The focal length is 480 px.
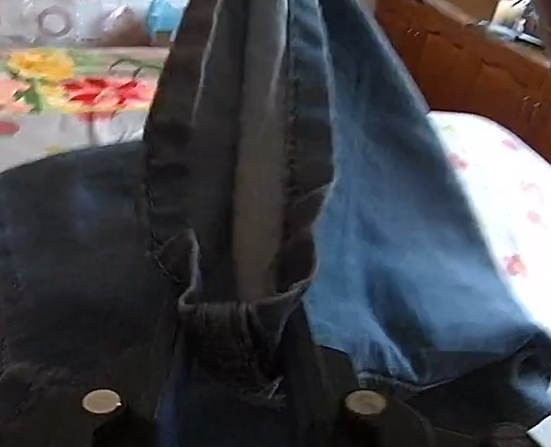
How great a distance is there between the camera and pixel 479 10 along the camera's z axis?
1722mm

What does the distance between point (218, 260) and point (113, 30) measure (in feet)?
6.959

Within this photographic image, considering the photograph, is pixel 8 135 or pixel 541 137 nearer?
pixel 8 135

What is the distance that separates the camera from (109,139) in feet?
1.330

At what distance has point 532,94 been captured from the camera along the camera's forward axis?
58.09 inches

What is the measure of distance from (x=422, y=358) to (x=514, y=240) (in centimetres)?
29.3

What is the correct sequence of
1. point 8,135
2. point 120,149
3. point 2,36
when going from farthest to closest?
point 2,36, point 8,135, point 120,149

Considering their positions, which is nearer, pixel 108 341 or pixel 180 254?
pixel 180 254

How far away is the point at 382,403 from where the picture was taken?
0.077 meters

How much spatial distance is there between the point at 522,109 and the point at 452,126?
1.188 meters

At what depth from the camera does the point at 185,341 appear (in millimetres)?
101

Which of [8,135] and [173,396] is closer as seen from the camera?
[173,396]

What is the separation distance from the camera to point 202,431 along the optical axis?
17.8cm

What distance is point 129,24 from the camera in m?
1.934

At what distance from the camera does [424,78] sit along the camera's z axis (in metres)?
2.008

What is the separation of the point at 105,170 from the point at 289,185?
20.4 cm

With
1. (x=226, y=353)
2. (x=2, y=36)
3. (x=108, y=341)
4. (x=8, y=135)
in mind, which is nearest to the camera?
(x=226, y=353)

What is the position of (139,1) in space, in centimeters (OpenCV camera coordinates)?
(-59.0, -97.4, 189.0)

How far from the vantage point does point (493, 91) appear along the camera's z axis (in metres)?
1.653

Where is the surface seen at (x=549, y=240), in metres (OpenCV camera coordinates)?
(0.271, 0.021, 0.419)

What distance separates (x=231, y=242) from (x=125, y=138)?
0.332 m

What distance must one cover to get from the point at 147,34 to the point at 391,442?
2.192 m

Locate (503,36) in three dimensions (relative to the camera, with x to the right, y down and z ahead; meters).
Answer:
(0.917, -0.717, 1.643)
